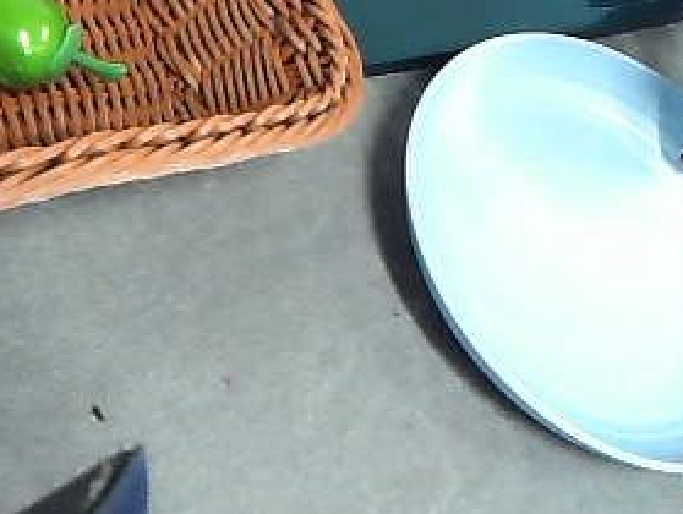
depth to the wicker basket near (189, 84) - 0.395 m
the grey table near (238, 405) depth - 0.361 m
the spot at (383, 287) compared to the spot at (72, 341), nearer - the spot at (72, 341)
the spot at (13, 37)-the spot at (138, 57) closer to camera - the spot at (13, 37)
